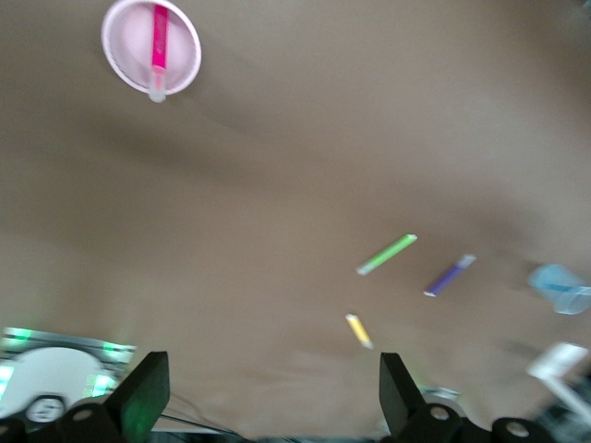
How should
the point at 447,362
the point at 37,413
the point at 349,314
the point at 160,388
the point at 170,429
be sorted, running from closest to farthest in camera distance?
the point at 160,388, the point at 37,413, the point at 349,314, the point at 170,429, the point at 447,362

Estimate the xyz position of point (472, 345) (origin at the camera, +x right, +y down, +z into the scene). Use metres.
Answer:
(0.503, 0.348, 1.027)

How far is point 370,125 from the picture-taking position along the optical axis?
0.572 meters

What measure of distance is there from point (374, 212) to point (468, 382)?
824mm

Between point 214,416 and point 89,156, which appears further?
point 214,416

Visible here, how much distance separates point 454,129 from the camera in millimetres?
618

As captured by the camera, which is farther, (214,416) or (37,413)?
(214,416)

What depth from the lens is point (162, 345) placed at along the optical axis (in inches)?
27.90

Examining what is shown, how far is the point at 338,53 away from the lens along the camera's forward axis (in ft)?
1.638

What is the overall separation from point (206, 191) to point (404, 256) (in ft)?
1.410

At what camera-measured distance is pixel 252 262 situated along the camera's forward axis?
656 mm

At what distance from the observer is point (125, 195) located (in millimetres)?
527

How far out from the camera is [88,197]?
1.688 feet

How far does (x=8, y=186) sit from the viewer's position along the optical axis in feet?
1.571

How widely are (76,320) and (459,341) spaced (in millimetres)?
935

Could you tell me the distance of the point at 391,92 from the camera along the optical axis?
550mm

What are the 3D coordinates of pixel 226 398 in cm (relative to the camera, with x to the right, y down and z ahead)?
(-17.2, 41.3, 85.1)

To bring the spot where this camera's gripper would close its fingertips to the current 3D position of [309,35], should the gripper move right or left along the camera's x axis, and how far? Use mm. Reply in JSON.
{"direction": "right", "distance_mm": 26}

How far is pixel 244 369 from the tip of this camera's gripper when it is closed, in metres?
0.710

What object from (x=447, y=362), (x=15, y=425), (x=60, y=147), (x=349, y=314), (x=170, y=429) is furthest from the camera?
(x=447, y=362)

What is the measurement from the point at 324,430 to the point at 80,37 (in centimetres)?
110.9

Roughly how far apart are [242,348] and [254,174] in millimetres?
407

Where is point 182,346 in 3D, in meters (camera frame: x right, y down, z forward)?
(-0.236, 0.246, 0.724)

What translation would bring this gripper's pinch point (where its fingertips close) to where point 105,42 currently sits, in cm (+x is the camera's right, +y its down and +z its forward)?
(-17.8, -24.1, 18.2)

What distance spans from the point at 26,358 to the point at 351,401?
789 millimetres

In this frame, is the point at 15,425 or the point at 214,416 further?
the point at 214,416

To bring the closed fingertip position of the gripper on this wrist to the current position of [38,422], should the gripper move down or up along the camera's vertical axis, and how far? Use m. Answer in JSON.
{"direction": "down", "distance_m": 0.229}
